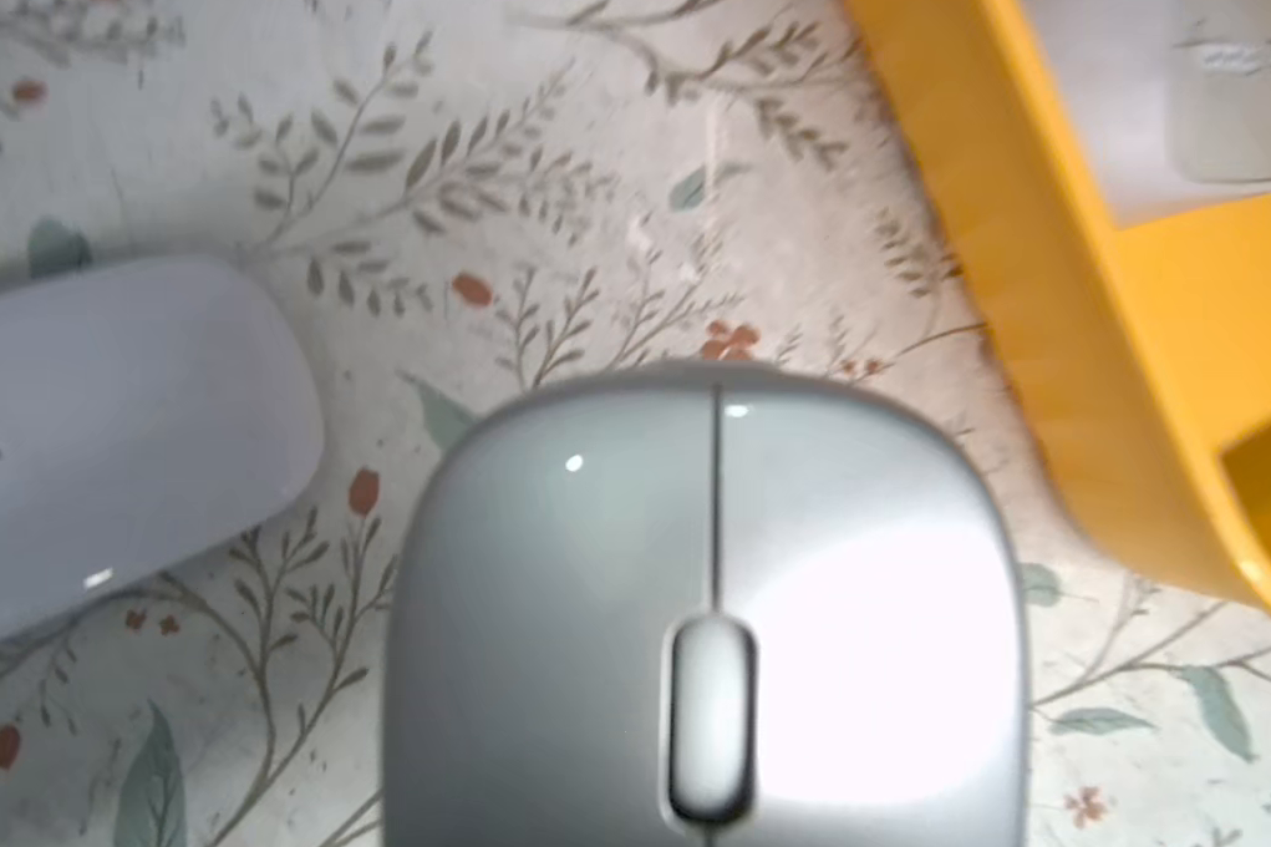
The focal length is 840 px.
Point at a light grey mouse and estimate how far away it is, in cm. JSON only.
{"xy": [705, 639], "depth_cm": 6.4}
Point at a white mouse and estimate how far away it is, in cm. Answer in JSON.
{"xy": [16, 452], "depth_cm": 15.2}
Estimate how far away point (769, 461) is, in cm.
6.6
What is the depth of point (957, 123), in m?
0.18
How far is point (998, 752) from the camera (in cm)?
6.7
